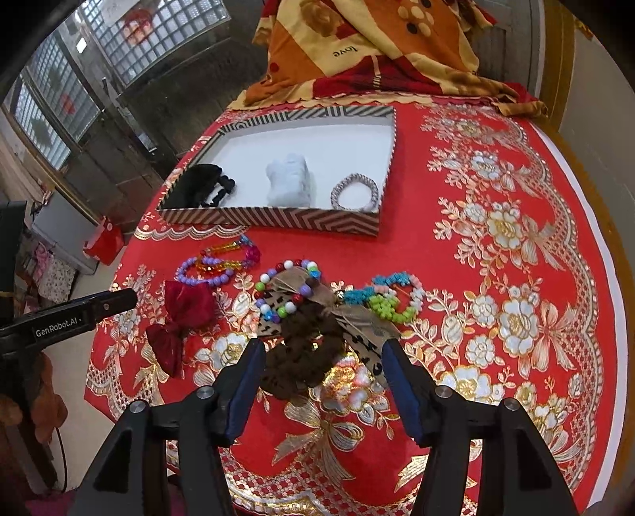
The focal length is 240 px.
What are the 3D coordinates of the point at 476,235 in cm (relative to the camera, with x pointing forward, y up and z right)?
(21.1, 4.8, 16.0)

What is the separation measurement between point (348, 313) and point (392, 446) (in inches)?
4.48

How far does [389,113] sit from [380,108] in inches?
0.61

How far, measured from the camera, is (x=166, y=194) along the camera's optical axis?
317mm

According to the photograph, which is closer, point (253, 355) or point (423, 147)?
point (253, 355)

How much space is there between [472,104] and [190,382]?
2.118 feet

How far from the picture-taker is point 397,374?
0.09 m

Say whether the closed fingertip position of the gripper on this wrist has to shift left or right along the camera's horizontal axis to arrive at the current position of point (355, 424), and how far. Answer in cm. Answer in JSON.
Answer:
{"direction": "right", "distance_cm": 2.7}

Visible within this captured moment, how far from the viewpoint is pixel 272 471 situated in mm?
158

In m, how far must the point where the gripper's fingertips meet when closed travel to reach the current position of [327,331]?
0.06

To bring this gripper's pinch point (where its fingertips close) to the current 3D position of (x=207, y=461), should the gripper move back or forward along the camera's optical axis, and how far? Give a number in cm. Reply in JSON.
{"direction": "back", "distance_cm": 8.5}

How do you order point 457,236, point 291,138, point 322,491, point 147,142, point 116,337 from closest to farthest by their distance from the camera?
point 322,491 < point 457,236 < point 116,337 < point 291,138 < point 147,142

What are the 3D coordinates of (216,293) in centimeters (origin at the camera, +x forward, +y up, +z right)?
(25.0, -1.3, -11.2)

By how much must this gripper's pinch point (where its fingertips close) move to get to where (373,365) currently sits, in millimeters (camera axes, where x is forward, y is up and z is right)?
(43, -26, 39)

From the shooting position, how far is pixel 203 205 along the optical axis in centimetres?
30.2

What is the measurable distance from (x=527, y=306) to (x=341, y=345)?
0.18m

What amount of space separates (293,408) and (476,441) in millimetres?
155

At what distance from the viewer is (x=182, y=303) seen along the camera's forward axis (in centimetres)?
23.0

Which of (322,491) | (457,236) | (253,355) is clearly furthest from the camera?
(457,236)

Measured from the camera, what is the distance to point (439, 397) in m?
0.07

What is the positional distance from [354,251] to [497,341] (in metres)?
0.16

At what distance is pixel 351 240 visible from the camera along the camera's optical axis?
0.24m

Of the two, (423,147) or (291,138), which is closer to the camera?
(423,147)

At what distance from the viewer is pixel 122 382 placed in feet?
0.75

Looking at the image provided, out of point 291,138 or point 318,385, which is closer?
point 318,385

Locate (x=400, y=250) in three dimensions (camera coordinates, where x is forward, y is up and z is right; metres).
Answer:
(0.224, 0.030, 0.077)

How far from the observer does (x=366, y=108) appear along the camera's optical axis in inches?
11.72
